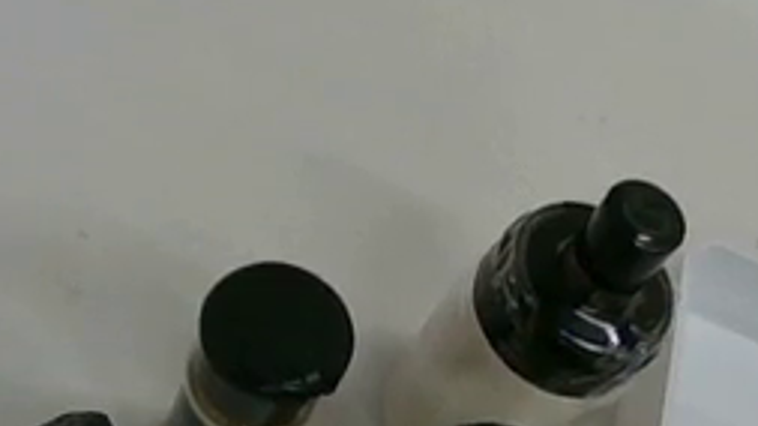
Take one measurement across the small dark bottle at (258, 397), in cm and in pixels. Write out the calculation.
Real size ≈ 3.4 cm
Endpoints: (188, 362), (303, 420)
Apparent size = √((303 − 188)² + (420 − 362)²) = 129 px
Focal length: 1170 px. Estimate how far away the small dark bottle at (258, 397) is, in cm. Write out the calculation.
Depth = focal length × real size ÷ apparent size = 1170 × 3.4 ÷ 129 = 30.8 cm
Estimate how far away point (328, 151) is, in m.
0.47
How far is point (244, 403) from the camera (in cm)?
30.3
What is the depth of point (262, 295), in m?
0.31
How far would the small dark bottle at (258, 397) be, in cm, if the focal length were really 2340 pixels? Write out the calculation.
Depth = focal length × real size ÷ apparent size = 2340 × 3.4 ÷ 129 = 61.7 cm
